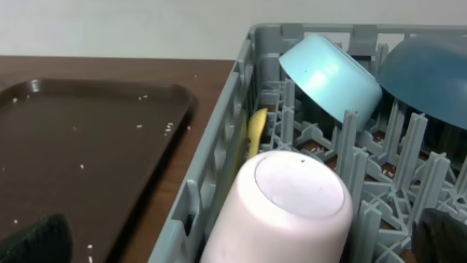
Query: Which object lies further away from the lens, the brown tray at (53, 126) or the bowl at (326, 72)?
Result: The brown tray.
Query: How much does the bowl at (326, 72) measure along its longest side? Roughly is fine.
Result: 102 mm.
